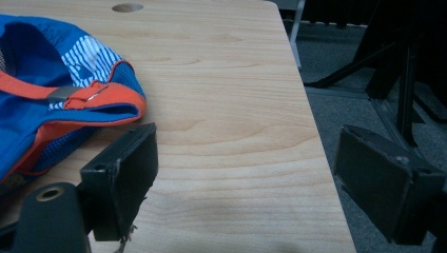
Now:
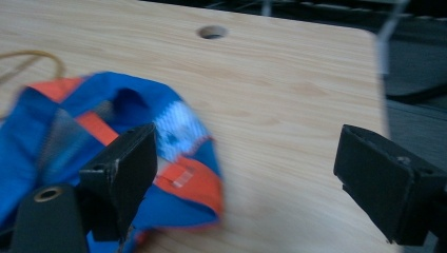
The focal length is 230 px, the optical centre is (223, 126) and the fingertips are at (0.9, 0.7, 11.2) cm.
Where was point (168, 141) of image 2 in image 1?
[78, 76]
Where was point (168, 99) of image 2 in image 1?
[74, 37]
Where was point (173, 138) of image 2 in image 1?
[84, 72]
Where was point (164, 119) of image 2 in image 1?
[71, 53]
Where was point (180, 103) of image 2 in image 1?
[88, 36]
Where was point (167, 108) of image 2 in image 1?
[74, 44]
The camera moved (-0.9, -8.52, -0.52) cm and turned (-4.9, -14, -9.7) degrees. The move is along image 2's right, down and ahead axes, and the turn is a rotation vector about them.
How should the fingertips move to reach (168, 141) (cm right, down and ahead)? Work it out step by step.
In image 1: (78, 76)
Lens distortion: small
Without the rotation = (78, 76) rotated by (4.9, 14, 9.7) degrees = (155, 44)
Disparity in y = 44 - 141 = -97 px
Pixels from centre = 44 - 126 = -82 px
Depth = (focal length × move down - pixels from centre × move ahead) / disparity = (230 × (-8.52) - (-82) × (-0.52)) / (-97) = (-1959.6 - 42.64) / (-97) = -2002.24 / (-97) = 20.6 cm
Right of the camera = (x - centre x) × depth / focal length = (168 - 223) × 20.6 / 230 = -4.9 cm
Down from the camera = (y - centre y) × depth / focal length = (141 - 126) × 20.6 / 230 = 1.3 cm
Offset = (right, down, depth) - fingertips = (-4.9, 1.3, 20.6) - (0.9, 0.7, 11.2) = (-5.8, 0.6, 9.4) cm
Between the fingers? no
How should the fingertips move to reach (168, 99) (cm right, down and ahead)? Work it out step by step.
In image 1: (74, 37)
Lens distortion: small
Without the rotation = (74, 37) rotated by (4.9, 14, 9.7) degrees = (157, 7)
Disparity in y = 7 - 99 = -92 px
Pixels from centre = 7 - 126 = -119 px
Depth = (focal length × move down - pixels from centre × move ahead) / disparity = (230 × (-8.52) - (-119) × (-0.52)) / (-92) = (-1959.6 - 61.88) / (-92) = -2021.48 / (-92) = 22.0 cm
Right of the camera = (x - centre x) × depth / focal length = (168 - 223) × 22.0 / 230 = -5.3 cm
Down from the camera = (y - centre y) × depth / focal length = (99 - 126) × 22.0 / 230 = -2.6 cm
Offset = (right, down, depth) - fingertips = (-5.3, -2.6, 22.0) - (0.9, 0.7, 11.2) = (-6.2, -3.3, 10.8) cm
Between the fingers? no
